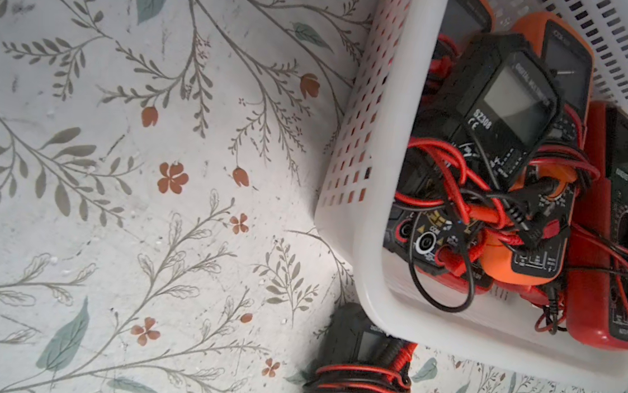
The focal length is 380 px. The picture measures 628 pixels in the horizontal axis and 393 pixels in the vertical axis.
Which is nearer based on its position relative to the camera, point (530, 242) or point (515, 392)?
point (530, 242)

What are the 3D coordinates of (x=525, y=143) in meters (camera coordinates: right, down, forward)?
(0.118, -0.027, 0.210)

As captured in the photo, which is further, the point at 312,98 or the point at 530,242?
the point at 312,98

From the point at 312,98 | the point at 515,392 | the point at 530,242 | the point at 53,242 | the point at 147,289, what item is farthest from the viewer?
the point at 515,392

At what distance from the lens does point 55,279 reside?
0.594 feet

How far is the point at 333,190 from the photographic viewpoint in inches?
8.92

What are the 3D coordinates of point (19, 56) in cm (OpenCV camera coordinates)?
(-13.0, -5.7, 17.6)

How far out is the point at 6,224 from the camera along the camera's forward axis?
17.2 cm

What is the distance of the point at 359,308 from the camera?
253 mm

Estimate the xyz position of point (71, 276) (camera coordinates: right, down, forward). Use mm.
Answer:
(-119, 37, 185)

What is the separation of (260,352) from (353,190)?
0.12 m

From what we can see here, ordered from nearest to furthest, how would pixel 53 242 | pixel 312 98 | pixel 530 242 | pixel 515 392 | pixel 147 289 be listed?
pixel 53 242 → pixel 147 289 → pixel 530 242 → pixel 312 98 → pixel 515 392

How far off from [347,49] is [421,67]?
0.12 metres

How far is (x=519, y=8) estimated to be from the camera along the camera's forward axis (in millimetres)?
299

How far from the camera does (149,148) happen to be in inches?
8.01

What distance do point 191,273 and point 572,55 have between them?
29.5 centimetres

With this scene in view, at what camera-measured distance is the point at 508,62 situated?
192 mm

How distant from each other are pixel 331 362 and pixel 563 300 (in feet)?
0.68

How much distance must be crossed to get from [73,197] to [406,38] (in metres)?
0.17

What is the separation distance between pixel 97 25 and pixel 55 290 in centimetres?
12.1

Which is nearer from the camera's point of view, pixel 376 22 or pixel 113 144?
pixel 113 144

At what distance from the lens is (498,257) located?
0.812ft

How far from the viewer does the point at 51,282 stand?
0.591 feet
